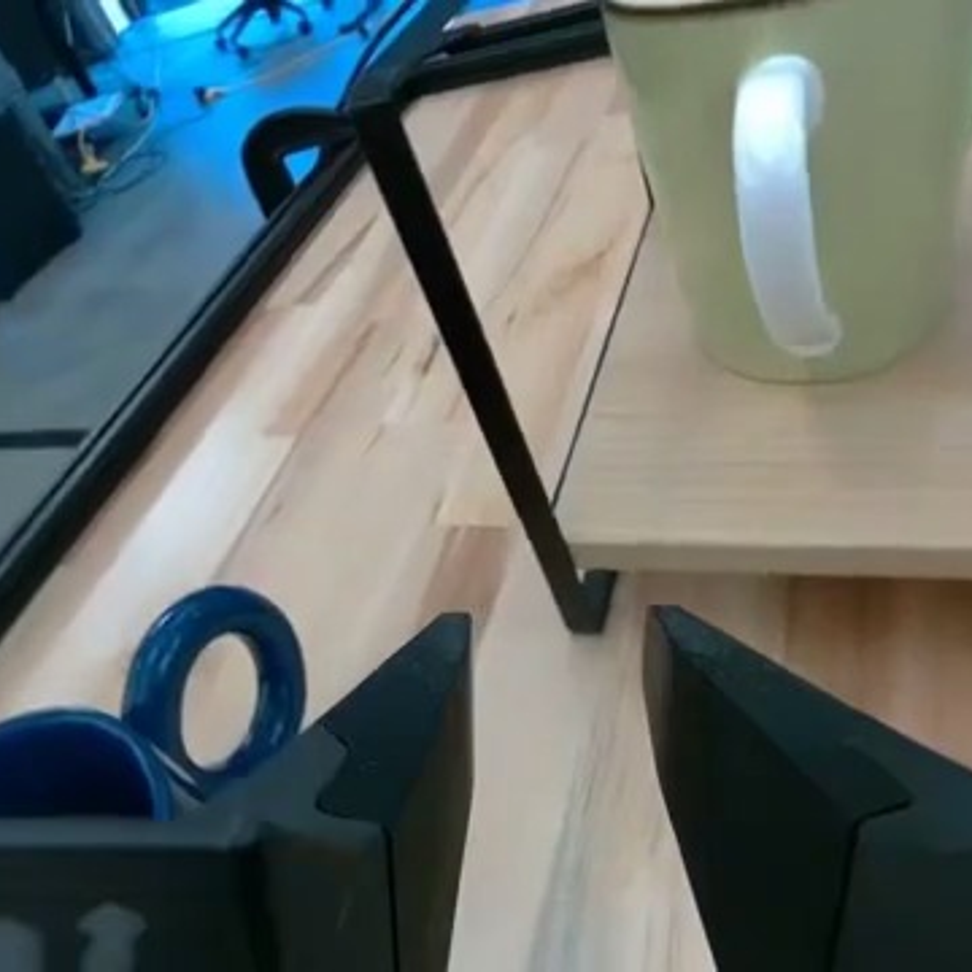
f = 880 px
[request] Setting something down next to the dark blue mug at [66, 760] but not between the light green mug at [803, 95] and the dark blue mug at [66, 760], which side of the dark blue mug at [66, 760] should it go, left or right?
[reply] left
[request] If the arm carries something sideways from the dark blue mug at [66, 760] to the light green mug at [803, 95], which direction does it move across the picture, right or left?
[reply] right
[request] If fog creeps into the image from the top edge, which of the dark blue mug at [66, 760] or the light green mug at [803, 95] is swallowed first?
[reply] the light green mug
